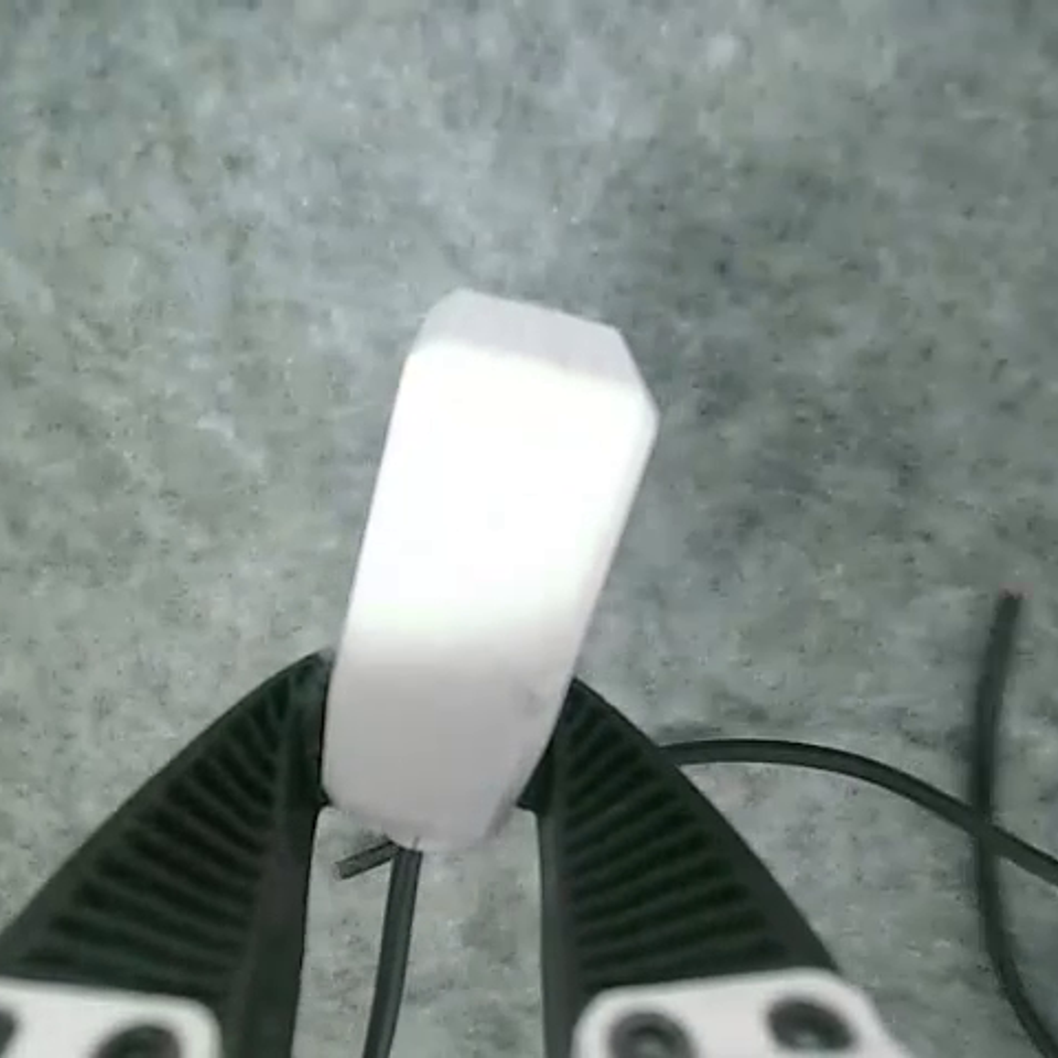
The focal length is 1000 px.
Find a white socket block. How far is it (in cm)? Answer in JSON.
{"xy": [521, 439], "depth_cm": 9.3}
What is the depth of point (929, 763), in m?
0.173
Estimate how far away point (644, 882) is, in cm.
9.0
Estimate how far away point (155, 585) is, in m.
0.169
